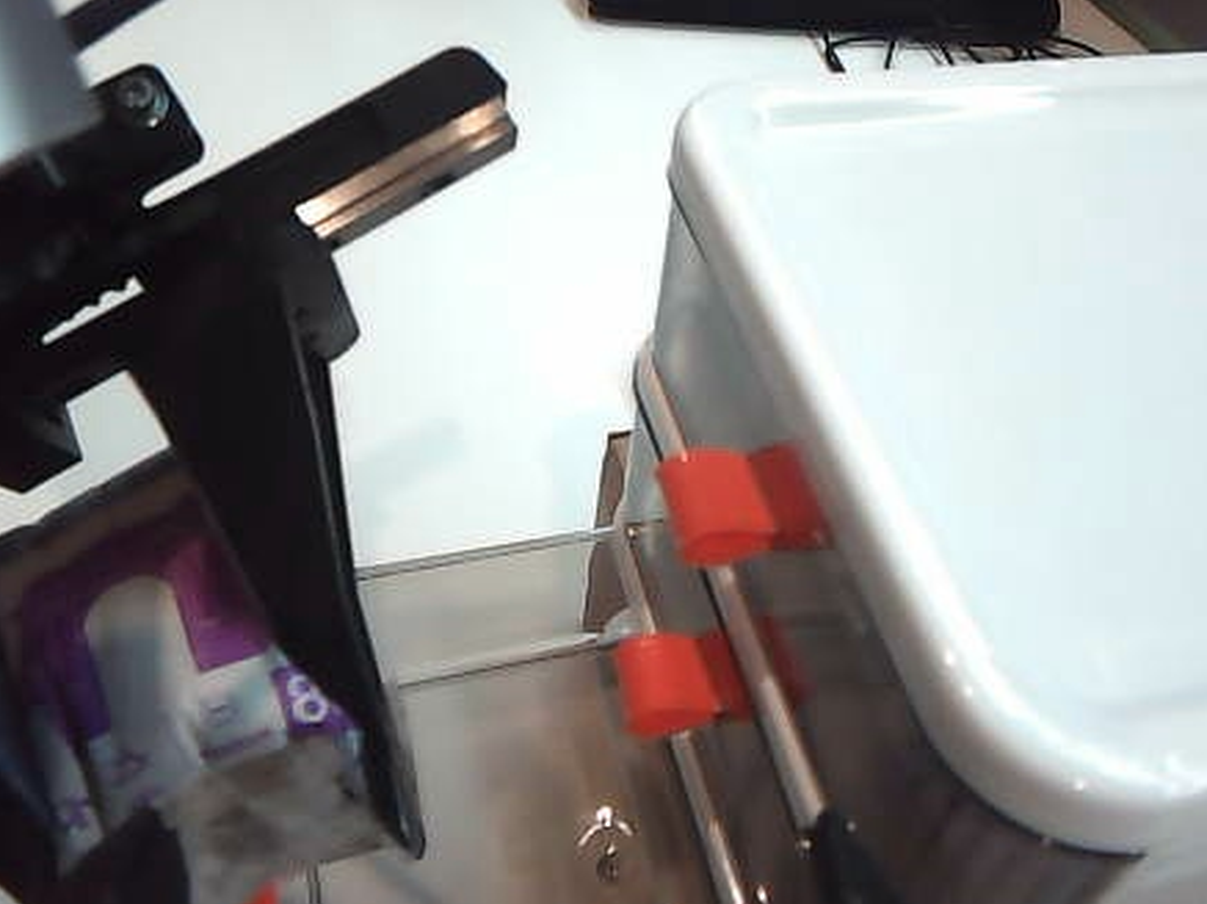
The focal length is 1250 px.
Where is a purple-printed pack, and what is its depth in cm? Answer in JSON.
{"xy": [164, 698], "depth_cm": 16.4}
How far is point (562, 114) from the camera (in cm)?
65.1
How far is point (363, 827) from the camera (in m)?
0.163
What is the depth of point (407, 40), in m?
0.688
